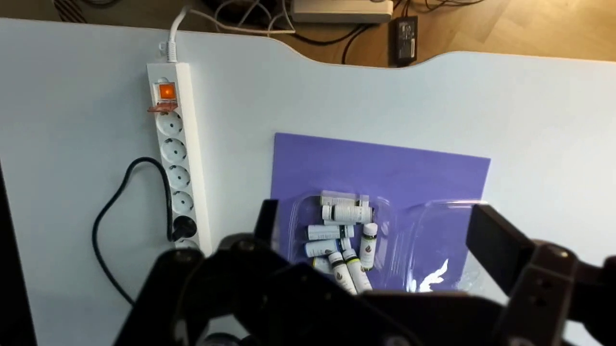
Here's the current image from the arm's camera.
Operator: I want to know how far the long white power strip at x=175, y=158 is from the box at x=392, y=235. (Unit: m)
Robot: Close to 0.366 m.
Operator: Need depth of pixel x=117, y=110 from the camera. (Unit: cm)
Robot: Roughly 56.1 cm from the viewpoint.
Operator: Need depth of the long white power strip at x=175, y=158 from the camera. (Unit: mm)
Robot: Roughly 545 mm from the viewpoint.
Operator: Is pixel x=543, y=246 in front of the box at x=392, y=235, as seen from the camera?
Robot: yes
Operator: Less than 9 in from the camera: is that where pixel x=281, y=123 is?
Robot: no
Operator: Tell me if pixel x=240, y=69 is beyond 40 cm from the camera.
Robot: yes
